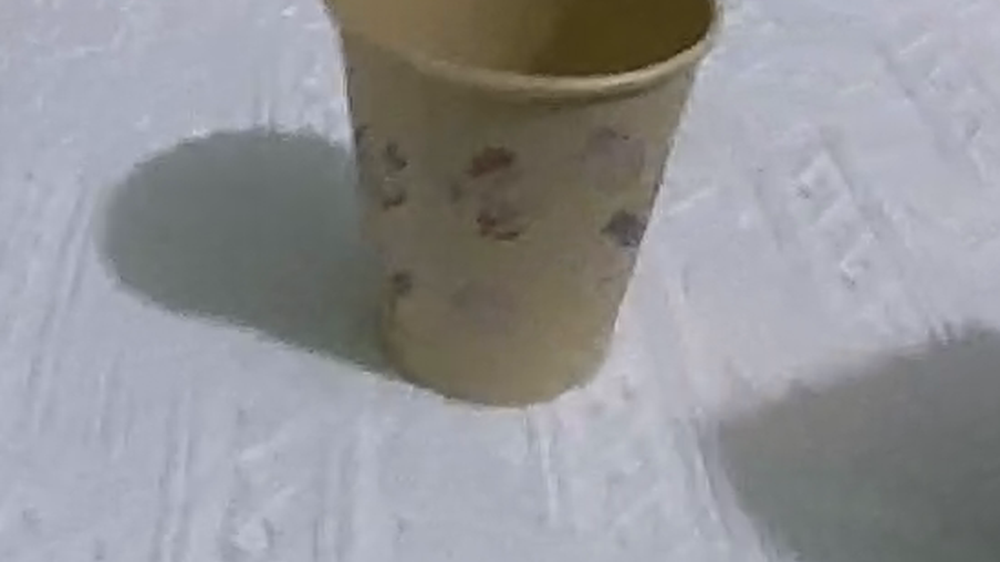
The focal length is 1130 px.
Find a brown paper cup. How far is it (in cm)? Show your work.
Position in the image: (477, 232)
Edge pixels: (358, 179), (677, 124)
Apparent span = sqrt((677 - 358)**2 + (179 - 124)**2) = 324 px
True span ~ 5.9 cm
Distance from the camera = focal length * true span / apparent span = 1130 * 5.9 / 324 = 20.6 cm
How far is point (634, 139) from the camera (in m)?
0.19
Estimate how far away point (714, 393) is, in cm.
24.5
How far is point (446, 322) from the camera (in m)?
0.22
